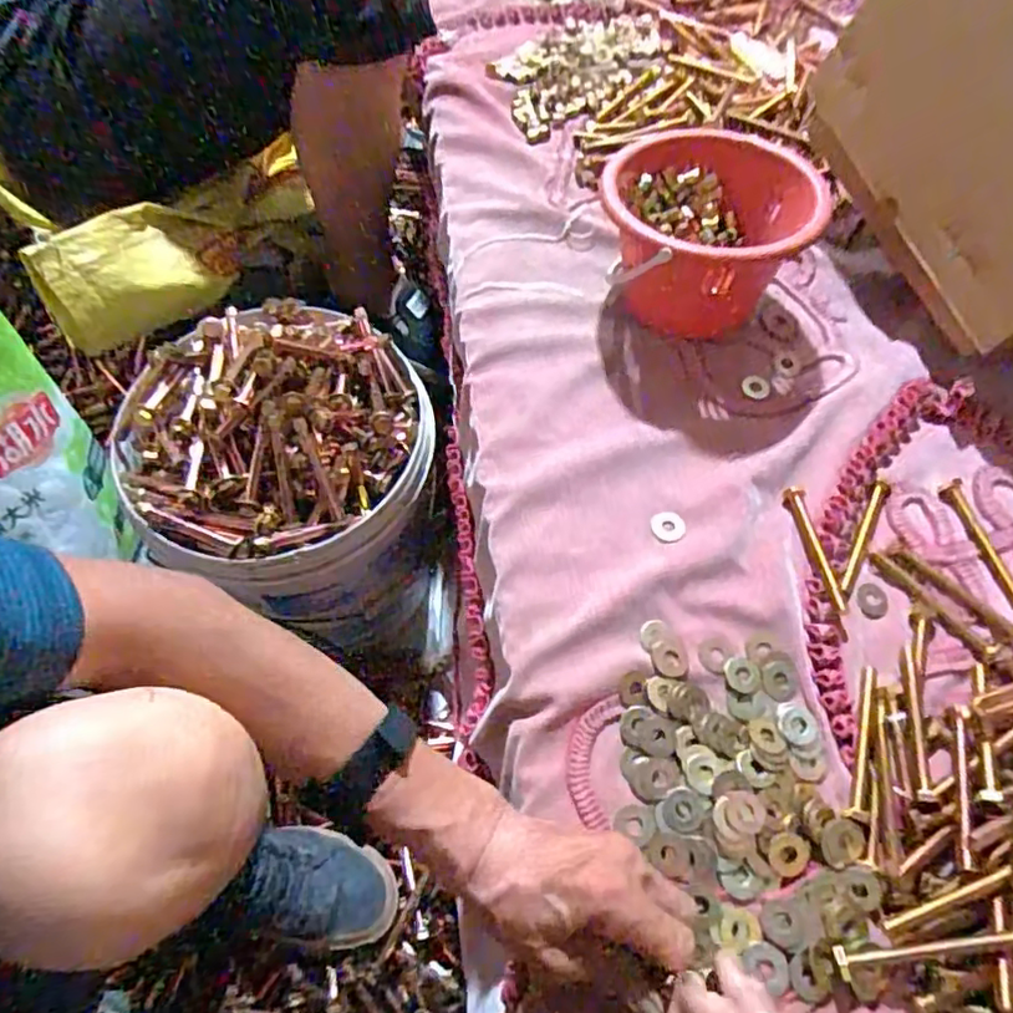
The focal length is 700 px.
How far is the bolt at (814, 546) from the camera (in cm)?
52.5
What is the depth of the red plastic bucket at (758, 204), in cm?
60.2
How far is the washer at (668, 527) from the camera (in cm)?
53.3
